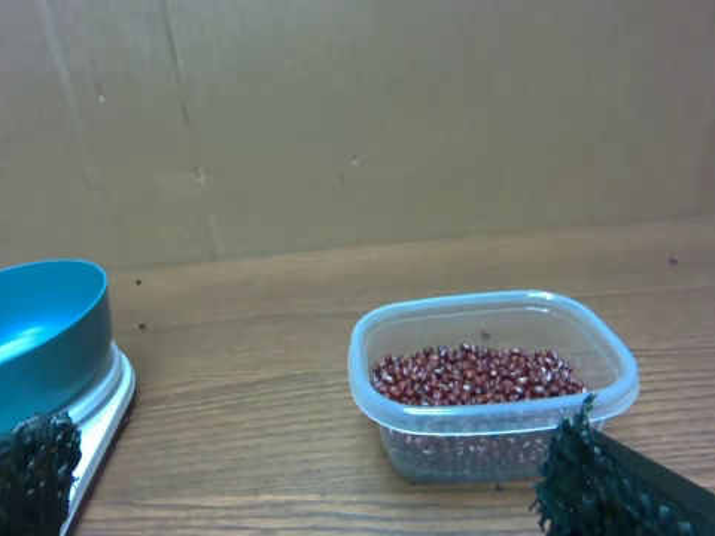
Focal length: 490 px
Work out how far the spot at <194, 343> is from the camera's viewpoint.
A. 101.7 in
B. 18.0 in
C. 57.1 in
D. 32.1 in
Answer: B. 18.0 in
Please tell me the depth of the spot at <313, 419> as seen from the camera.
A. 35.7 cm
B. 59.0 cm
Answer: A. 35.7 cm
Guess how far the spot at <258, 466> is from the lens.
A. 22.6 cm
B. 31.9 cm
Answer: B. 31.9 cm
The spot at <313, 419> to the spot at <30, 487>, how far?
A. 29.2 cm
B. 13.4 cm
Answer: A. 29.2 cm
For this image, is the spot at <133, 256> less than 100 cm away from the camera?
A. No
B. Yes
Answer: B. Yes
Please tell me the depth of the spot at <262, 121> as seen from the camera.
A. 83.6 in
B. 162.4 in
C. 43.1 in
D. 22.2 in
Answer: D. 22.2 in
